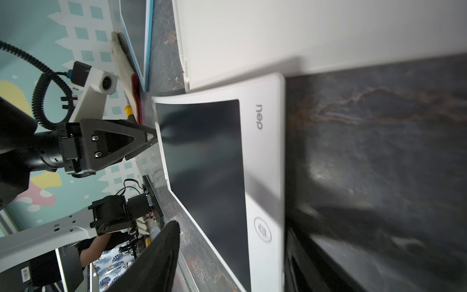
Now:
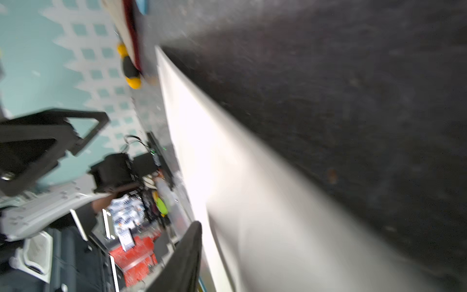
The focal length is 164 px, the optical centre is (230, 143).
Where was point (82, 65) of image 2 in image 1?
hidden
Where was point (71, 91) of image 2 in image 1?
hidden
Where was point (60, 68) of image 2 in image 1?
hidden
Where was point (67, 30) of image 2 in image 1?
hidden
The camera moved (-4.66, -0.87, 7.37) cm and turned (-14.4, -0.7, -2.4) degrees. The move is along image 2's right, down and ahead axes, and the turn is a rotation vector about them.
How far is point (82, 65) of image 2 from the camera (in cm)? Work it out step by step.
Same point in image 1: hidden, so can't triangulate
Depth ≈ 49.6 cm
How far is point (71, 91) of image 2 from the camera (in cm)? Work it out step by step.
Same point in image 1: hidden, so can't triangulate
Depth ≈ 51.1 cm
